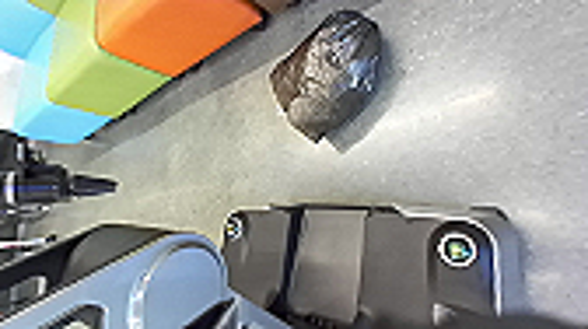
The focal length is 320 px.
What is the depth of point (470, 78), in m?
0.812
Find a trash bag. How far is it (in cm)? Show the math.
Location: (330, 78)
Opposite edges: (288, 115), (378, 31)
Size in pixels = √((378 − 288)² + (115 − 31)²) = 123 px
Actual size ≈ 33.3 cm
Distance from the camera = focal length × actual size / size in pixels = 320 × 33.3 / 123 = 86.6 cm
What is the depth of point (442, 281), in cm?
52.4
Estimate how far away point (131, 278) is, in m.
0.269
